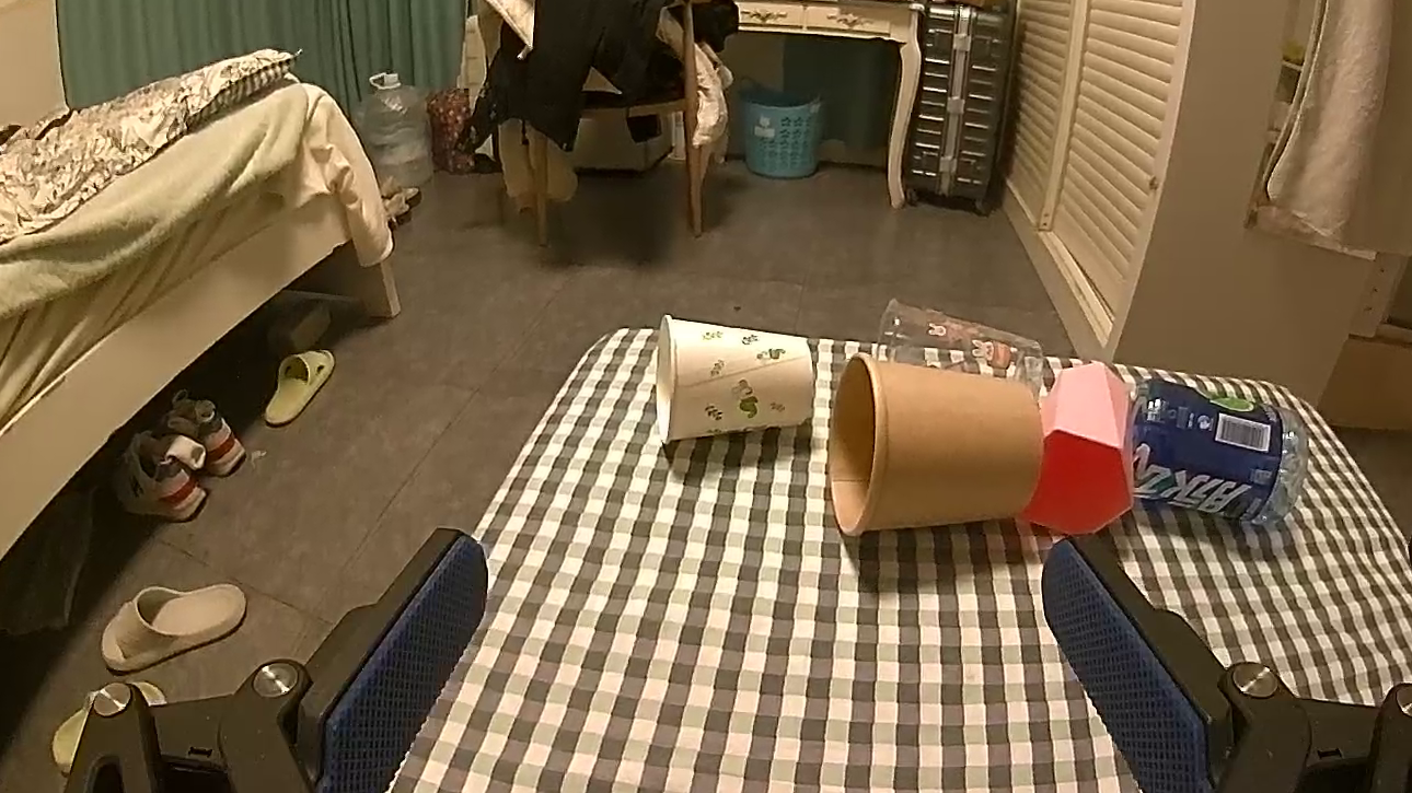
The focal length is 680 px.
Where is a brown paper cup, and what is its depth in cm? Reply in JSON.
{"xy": [925, 447], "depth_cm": 28.9}
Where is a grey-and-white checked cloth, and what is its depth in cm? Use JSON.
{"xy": [730, 759], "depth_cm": 22.3}
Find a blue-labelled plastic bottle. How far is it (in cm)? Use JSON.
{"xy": [1228, 457], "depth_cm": 30.0}
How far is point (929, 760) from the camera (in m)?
0.221
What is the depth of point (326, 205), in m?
1.187
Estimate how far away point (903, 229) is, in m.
2.102
